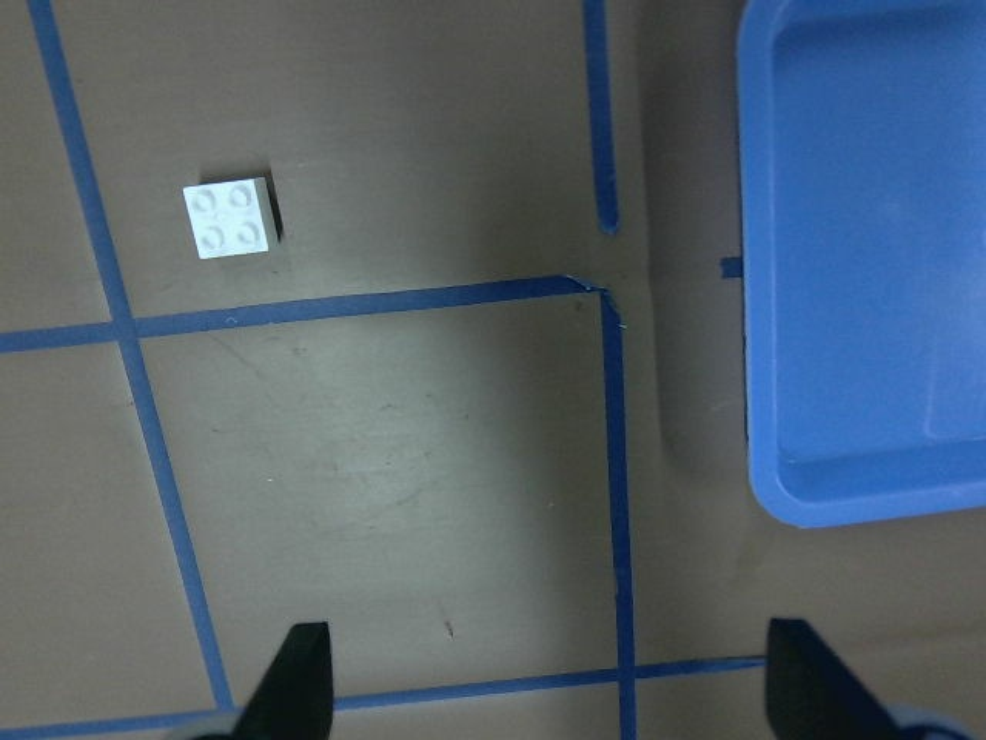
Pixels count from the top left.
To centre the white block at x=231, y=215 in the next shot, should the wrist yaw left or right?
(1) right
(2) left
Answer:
2
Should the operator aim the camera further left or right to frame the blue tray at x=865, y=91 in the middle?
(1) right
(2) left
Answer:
1
